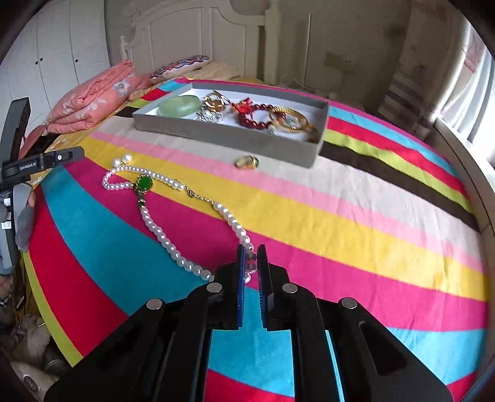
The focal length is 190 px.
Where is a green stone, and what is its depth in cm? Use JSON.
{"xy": [247, 162], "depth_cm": 20.6}
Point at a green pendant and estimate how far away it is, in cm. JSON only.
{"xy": [144, 183], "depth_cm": 18.1}
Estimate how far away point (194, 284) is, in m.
0.123
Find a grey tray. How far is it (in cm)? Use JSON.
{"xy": [229, 136], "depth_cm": 21.2}
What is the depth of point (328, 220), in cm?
15.9
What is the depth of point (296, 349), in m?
0.049
